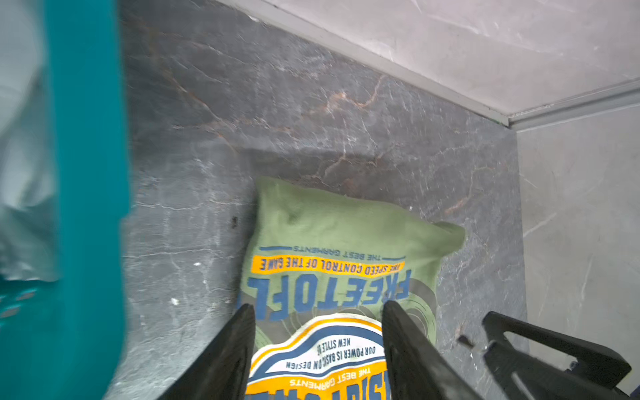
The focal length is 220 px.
> Range to the surface at x=363, y=346? Use cm.
20
> Range to the surface at x=467, y=16? Use cm.
25
> Range to the surface at x=254, y=297? Use cm.
17
> Range to the surface at x=214, y=54? Use cm.
19
> Range to the surface at x=579, y=17? Use cm.
26
> Range to the surface at x=247, y=285? Use cm.
16
> Estimate the distance from the camera to the surface at x=228, y=92. Use cm.
19
